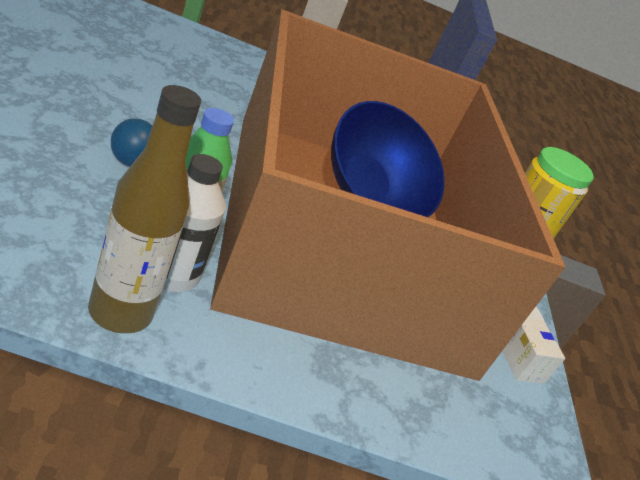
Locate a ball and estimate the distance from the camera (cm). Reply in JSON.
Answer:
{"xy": [130, 139], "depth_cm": 79.9}

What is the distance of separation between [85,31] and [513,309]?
74.3cm

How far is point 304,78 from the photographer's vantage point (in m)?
0.974

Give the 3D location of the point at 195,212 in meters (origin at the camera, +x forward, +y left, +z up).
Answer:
(0.650, 0.114, 0.025)

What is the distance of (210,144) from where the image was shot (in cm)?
69.7

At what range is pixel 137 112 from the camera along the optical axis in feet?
3.065

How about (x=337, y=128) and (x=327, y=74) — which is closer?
(x=337, y=128)

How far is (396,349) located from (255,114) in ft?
1.062

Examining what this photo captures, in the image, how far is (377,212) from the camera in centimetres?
63.4

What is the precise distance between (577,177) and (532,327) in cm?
23.0

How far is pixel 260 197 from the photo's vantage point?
0.624 m

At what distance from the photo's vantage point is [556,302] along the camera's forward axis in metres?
2.110

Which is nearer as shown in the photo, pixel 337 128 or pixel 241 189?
pixel 241 189

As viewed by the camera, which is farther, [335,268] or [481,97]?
[481,97]

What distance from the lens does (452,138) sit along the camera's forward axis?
3.366ft

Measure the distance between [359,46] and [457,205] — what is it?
0.248m

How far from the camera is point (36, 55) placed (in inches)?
37.48

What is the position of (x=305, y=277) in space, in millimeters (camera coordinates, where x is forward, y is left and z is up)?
(680, 14, -36)
